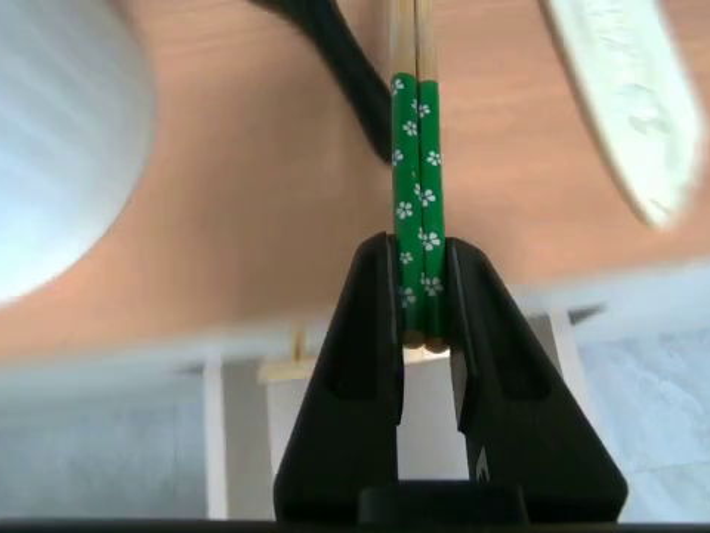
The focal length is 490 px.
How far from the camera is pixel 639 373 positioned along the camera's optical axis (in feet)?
2.870

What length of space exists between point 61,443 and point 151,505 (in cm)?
24.1

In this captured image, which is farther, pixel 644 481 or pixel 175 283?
pixel 644 481

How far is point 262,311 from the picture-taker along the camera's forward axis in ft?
0.695

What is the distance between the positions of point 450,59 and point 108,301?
198mm

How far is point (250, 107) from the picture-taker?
24.7cm

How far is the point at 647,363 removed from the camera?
0.879 meters

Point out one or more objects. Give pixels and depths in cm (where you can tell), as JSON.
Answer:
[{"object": "black spoon", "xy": [335, 67], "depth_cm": 23.4}, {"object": "white ribbed utensil holder", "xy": [17, 148]}, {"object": "white knife-like utensil", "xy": [624, 102], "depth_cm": 20.6}]

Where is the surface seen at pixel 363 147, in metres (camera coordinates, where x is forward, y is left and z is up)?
(0.230, -0.004, 0.056)

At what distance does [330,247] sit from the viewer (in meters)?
0.216

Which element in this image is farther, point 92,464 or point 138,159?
point 92,464

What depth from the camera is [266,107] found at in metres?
0.246

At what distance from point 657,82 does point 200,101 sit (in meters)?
0.219

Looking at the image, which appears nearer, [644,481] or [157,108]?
[157,108]

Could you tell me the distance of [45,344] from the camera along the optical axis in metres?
0.221

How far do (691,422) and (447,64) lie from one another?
0.905 metres

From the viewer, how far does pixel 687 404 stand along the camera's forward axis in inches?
33.29

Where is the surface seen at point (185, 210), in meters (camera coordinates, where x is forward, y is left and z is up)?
(0.232, 0.079, 0.026)
